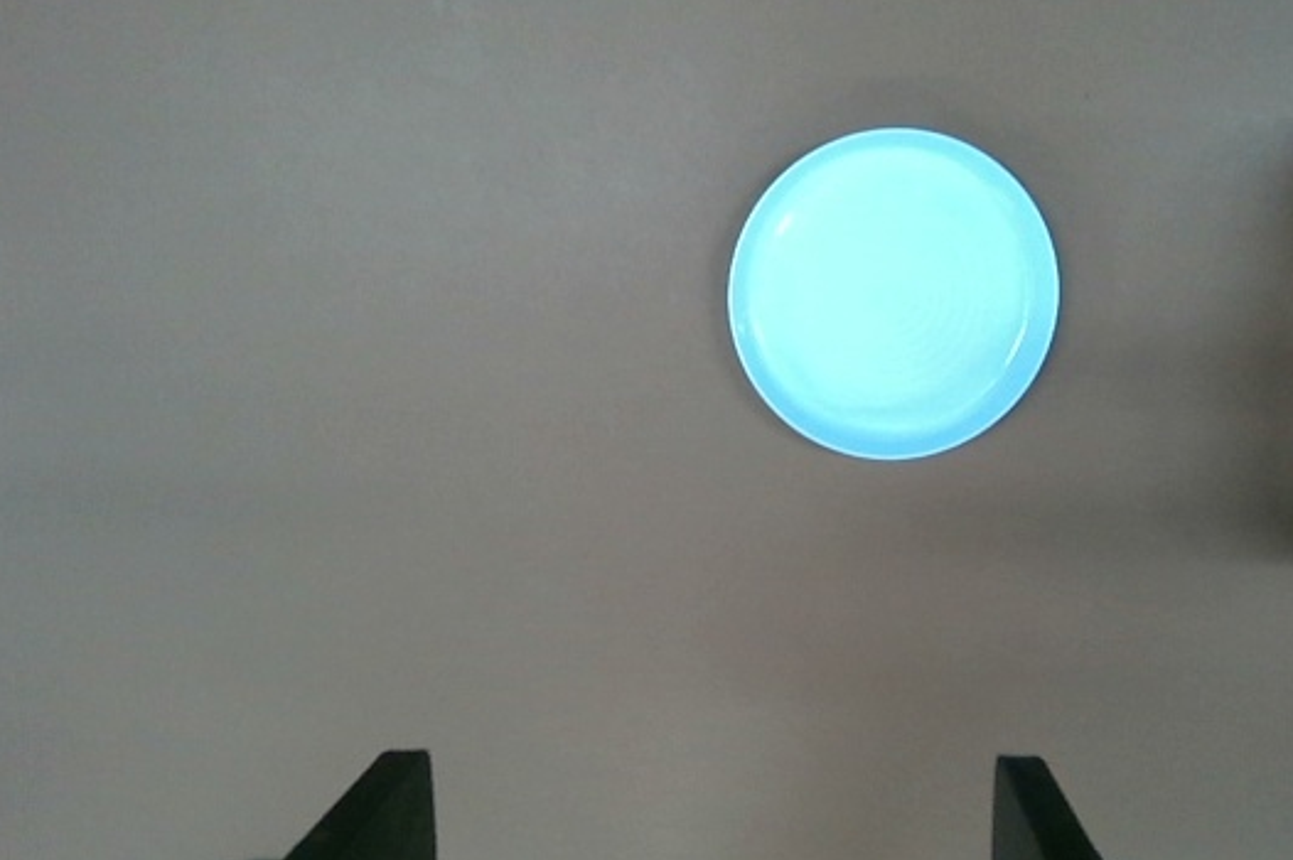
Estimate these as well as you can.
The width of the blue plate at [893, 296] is 0.18 meters.
